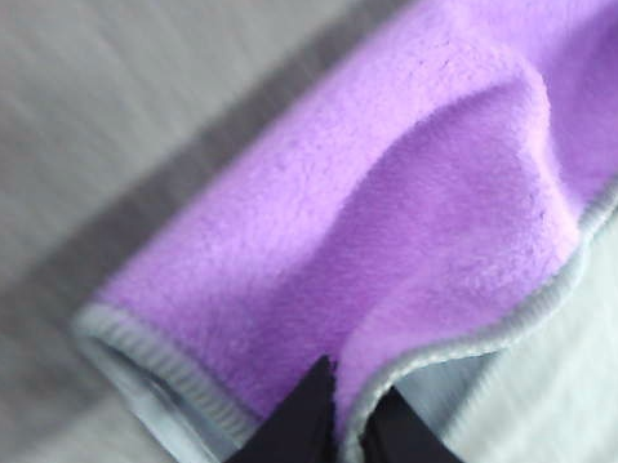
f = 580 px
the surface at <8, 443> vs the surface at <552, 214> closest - The surface at <8, 443>
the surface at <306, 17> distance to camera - 15cm
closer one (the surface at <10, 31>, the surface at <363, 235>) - The surface at <10, 31>
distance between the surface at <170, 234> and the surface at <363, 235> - 5cm
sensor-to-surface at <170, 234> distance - 13cm
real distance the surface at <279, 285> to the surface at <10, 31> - 7cm
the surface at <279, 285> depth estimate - 14cm
